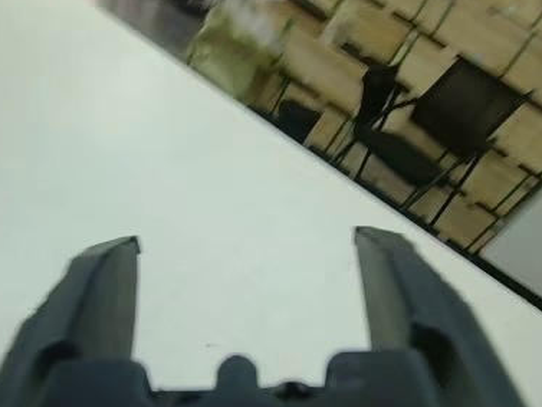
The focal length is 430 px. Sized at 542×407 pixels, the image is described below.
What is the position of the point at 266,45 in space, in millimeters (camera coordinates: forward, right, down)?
(2432, -27, -840)

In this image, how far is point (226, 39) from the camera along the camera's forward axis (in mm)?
2359

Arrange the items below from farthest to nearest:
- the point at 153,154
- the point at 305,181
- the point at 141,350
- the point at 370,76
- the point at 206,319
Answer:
the point at 370,76 → the point at 305,181 → the point at 153,154 → the point at 206,319 → the point at 141,350

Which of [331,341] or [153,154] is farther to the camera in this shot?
[153,154]

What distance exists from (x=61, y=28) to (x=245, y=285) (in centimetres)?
44.9

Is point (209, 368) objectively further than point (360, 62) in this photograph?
No

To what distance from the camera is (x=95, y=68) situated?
1.715ft

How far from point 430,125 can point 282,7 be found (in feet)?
3.940

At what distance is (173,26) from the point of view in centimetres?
321.3

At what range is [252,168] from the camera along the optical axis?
0.508 metres

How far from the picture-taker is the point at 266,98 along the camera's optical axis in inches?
101.44

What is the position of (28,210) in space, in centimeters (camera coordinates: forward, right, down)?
(28.7, -16.7, 0.5)

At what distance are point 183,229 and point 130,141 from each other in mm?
127

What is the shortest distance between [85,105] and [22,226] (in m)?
0.205

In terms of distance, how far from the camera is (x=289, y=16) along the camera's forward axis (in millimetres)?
2785

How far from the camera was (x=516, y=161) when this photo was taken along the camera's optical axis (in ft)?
7.822

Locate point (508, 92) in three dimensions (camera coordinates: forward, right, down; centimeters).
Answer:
(213.1, 110.1, -50.6)

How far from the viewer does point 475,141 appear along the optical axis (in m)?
2.170

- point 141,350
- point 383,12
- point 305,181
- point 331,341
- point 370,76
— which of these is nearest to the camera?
point 141,350

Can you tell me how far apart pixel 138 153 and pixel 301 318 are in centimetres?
22.2

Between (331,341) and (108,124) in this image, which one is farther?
(108,124)

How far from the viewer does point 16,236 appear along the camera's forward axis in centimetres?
26.4

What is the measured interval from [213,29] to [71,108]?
6.933 feet
